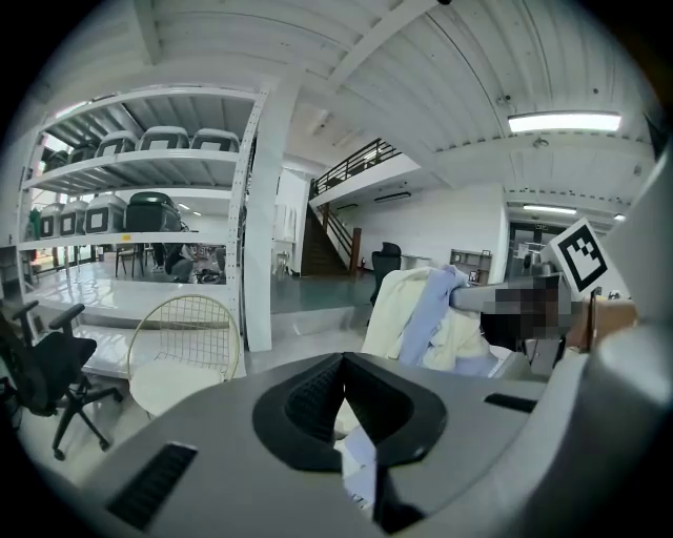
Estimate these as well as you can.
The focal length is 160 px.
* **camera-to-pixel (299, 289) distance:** 2.4 metres
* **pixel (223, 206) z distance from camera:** 5.2 metres
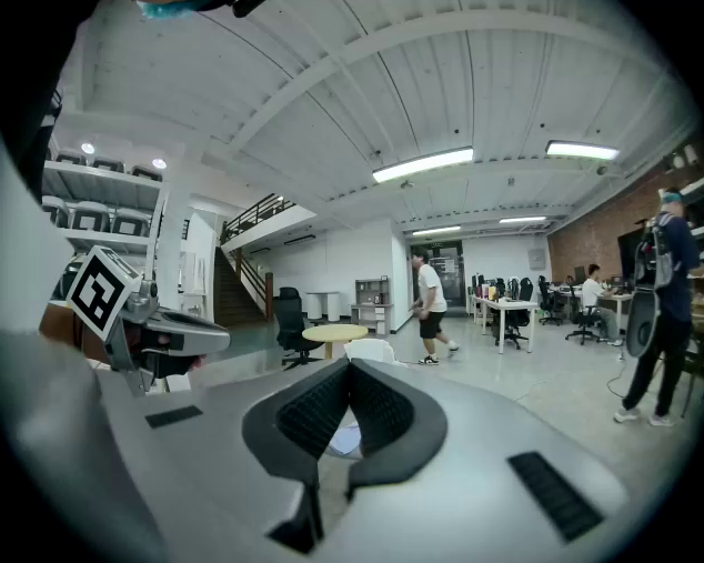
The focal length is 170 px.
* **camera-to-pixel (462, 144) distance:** 1.5 metres
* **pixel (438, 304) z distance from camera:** 2.0 metres
